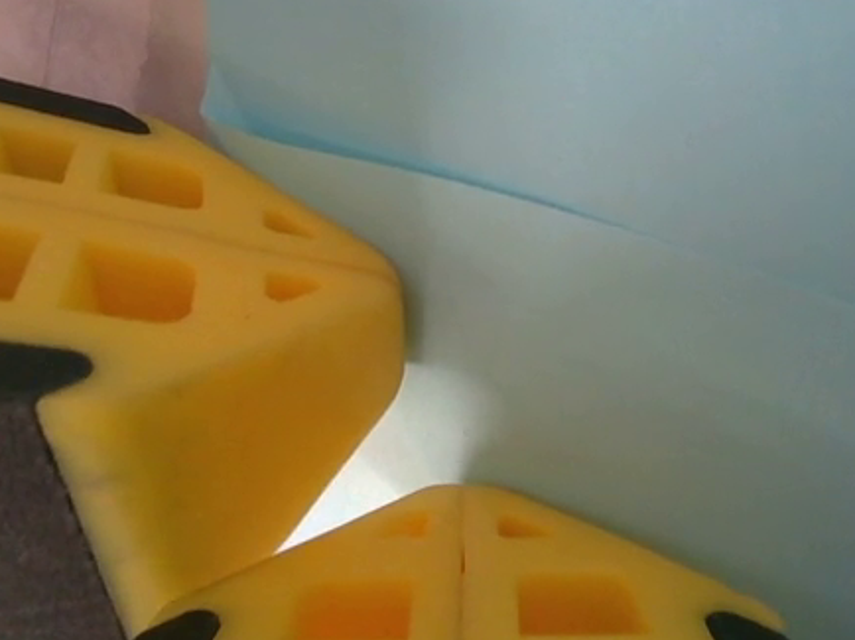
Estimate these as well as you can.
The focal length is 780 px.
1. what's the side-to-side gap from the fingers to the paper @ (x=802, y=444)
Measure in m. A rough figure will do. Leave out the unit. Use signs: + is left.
-0.03
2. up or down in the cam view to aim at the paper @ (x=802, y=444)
up
